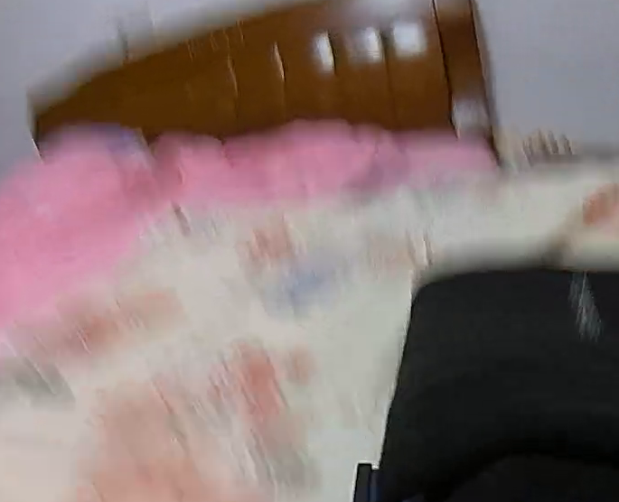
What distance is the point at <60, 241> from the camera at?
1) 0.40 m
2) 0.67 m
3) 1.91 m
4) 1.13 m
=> 4
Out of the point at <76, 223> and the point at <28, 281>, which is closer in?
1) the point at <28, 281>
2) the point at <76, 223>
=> 1
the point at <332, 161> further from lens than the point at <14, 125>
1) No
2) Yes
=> 1
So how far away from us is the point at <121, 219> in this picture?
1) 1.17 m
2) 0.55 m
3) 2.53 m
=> 1
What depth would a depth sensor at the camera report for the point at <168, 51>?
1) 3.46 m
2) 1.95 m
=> 2
